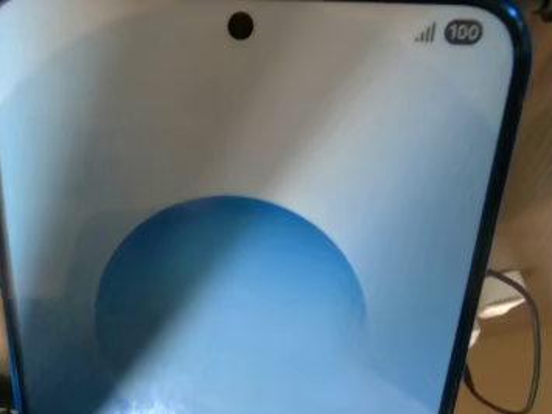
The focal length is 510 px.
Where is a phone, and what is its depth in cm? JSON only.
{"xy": [249, 148], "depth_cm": 6.7}
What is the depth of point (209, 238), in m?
0.072
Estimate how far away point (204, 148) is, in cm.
6.8
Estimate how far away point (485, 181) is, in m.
0.068
